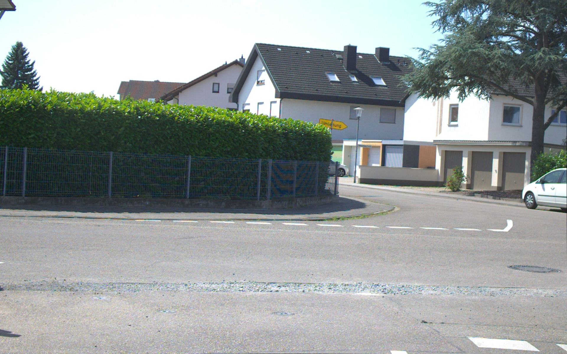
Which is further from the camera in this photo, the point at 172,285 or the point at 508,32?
the point at 508,32

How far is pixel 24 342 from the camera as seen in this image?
7.75 meters

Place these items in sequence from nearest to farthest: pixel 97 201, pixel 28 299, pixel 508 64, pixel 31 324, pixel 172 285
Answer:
pixel 31 324 → pixel 28 299 → pixel 172 285 → pixel 97 201 → pixel 508 64

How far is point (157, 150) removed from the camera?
79.4 ft

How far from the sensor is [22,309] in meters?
9.00

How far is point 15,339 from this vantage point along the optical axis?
25.5 feet

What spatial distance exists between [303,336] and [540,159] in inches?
1584

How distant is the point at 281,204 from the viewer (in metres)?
26.4

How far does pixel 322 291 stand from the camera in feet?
36.1

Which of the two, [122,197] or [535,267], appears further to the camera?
[122,197]

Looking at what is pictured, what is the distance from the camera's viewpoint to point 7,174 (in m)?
22.0

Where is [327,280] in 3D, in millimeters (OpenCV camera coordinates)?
(533, 1243, 11748)

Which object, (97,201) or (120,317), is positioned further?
(97,201)

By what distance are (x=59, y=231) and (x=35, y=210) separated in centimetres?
553

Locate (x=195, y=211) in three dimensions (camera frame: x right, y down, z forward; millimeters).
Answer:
(-1991, 861, 23311)

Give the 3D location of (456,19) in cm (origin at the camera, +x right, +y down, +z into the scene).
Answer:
(837, -732, 4855)

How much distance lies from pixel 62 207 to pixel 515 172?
35.7m

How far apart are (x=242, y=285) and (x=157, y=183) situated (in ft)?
44.3

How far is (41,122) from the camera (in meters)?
22.3

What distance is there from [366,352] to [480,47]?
37.0 metres

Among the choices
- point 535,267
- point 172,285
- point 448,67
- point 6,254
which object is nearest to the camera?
point 172,285

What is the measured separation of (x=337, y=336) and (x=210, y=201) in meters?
16.7

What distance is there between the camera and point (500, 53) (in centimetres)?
4291
